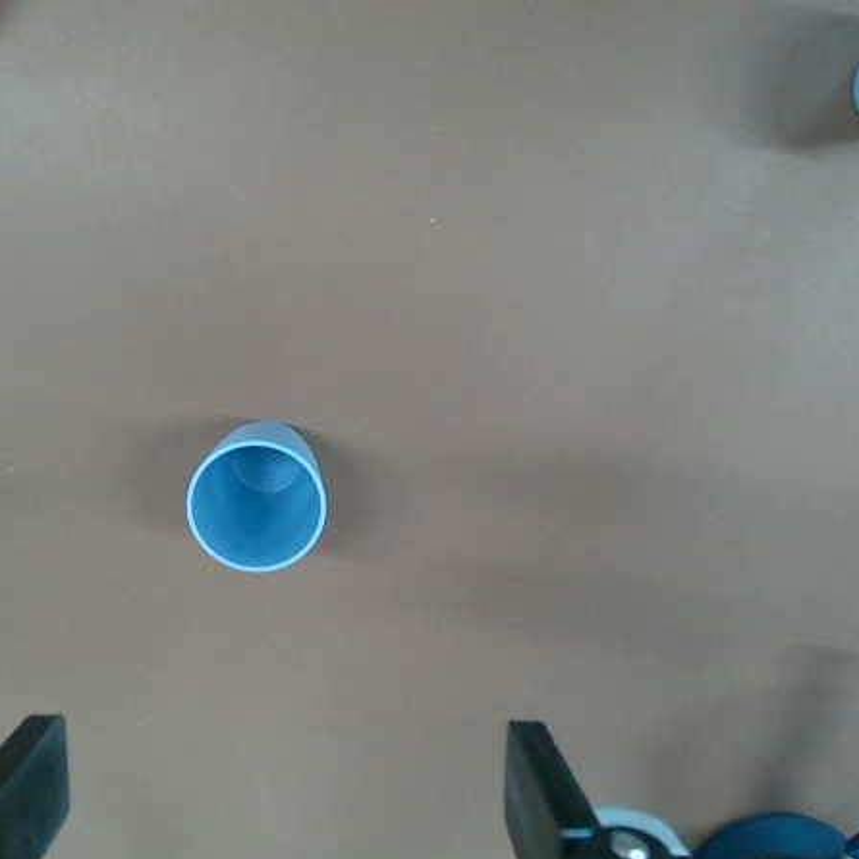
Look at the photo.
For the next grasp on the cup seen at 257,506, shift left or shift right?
left

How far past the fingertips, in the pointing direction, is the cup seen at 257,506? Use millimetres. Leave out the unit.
348

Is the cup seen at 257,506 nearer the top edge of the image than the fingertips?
yes

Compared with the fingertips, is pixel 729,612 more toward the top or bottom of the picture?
top

